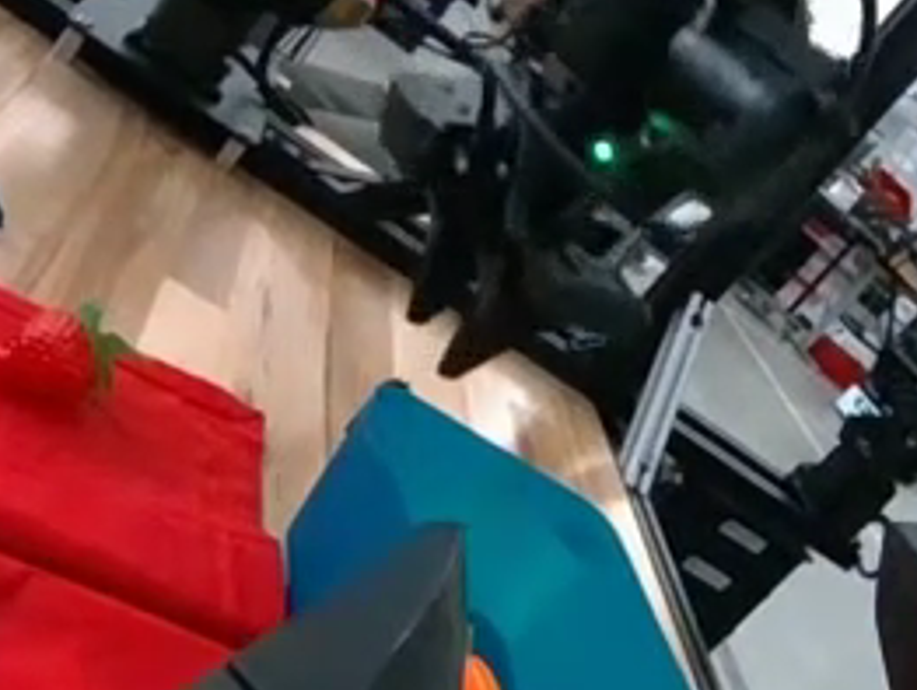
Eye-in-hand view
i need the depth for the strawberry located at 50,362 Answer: approximately 38.6 centimetres
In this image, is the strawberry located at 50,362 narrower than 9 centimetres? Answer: yes
